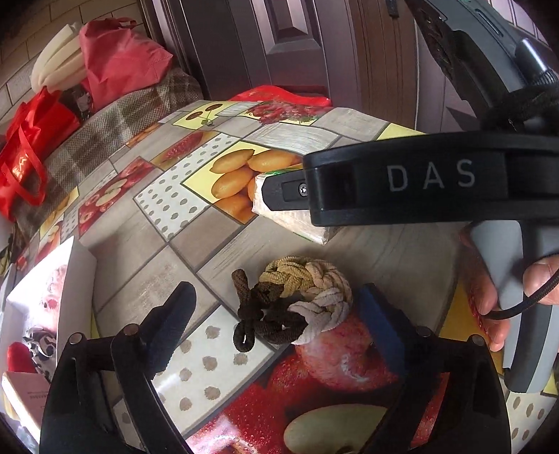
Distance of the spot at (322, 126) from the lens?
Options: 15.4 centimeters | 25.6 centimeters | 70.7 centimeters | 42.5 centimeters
25.6 centimeters
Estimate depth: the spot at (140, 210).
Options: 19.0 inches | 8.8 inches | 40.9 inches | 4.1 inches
8.8 inches
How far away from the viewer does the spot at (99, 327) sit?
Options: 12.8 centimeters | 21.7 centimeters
12.8 centimeters
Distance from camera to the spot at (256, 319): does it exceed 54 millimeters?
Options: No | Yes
Yes
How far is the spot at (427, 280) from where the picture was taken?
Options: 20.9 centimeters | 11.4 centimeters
11.4 centimeters
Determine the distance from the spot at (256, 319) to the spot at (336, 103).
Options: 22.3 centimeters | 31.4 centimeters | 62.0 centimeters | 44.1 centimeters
62.0 centimeters
